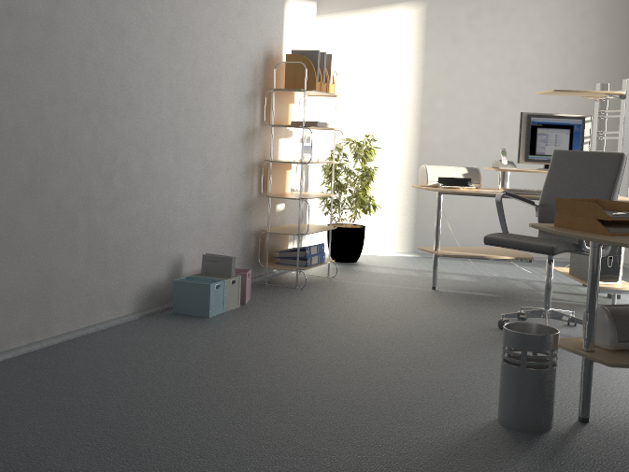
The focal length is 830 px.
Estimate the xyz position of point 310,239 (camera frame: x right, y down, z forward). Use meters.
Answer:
(-0.03, 0.03, 7.63)

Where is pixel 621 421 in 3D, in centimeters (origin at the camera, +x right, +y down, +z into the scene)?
(120, 72, 325)

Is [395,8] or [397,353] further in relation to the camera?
[395,8]

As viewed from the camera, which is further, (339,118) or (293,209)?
(339,118)

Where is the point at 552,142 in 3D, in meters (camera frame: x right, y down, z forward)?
(1.75, -0.68, 6.02)

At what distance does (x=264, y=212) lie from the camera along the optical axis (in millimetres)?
6077

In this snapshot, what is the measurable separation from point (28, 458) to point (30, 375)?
0.93 metres

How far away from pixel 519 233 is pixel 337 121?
200cm

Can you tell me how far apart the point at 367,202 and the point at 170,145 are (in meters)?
2.71

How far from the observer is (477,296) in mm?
5781

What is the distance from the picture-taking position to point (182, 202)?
198 inches

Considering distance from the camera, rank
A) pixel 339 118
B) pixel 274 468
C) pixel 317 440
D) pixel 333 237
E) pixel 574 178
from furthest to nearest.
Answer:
pixel 339 118 → pixel 333 237 → pixel 574 178 → pixel 317 440 → pixel 274 468

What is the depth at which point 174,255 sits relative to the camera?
501 centimetres

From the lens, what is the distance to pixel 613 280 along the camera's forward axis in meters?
5.66

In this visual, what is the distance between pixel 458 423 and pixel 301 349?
1185mm

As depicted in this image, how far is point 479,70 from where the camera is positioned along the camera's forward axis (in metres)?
7.54

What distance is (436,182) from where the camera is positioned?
6005 mm

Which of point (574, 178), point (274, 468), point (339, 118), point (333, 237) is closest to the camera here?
point (274, 468)

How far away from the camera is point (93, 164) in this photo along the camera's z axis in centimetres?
423

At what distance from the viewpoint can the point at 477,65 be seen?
7.54m

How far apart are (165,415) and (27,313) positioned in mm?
1152

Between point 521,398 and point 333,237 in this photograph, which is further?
point 333,237

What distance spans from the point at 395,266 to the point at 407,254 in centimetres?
71
